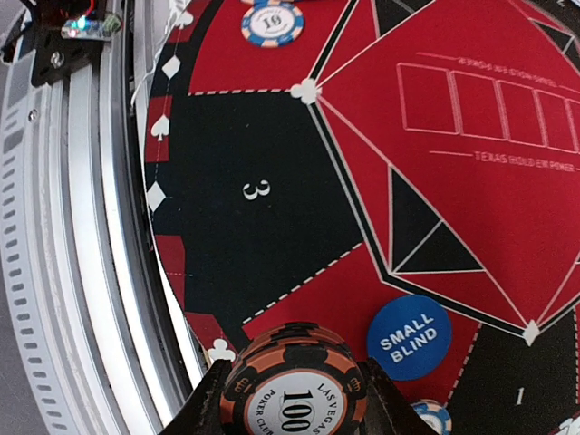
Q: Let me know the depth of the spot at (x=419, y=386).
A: 14.6 cm
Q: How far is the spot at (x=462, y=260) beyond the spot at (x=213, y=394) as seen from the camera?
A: 8.2 cm
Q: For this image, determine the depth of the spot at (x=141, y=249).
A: 16.5 cm
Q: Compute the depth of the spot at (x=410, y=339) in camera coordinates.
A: 14.6 cm
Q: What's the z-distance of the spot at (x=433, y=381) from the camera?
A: 14.6 cm
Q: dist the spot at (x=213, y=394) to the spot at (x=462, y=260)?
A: 14.4 cm
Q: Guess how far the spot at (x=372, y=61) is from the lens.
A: 16.7 cm
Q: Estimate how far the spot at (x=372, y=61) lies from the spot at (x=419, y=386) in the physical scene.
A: 19.3 cm
